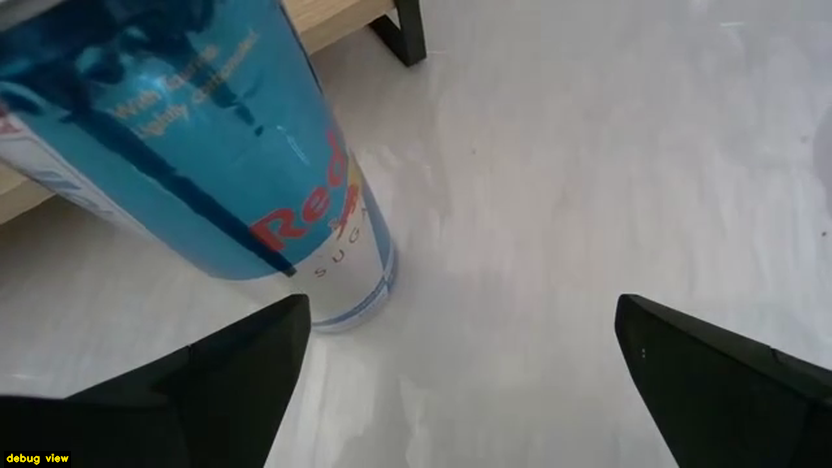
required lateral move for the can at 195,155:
Left.
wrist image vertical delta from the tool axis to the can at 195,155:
4.4cm up.
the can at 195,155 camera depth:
7.5cm.
